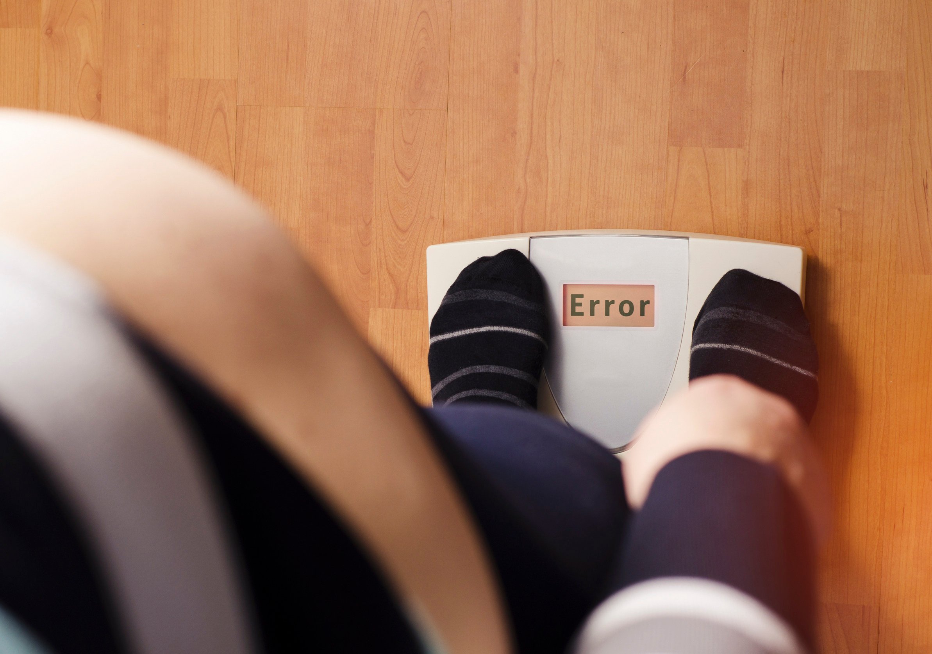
### Depth estimate for the white digital scale, please. Measure in mm. Leave out the unit.
745

### Edge to edge, how wide is the black striped sock at column 489, row 334 (mm)? Leave out the unit.
94

### depth from camera for the black striped sock at column 489, row 334
Measure in mm. Leave out the unit.
786

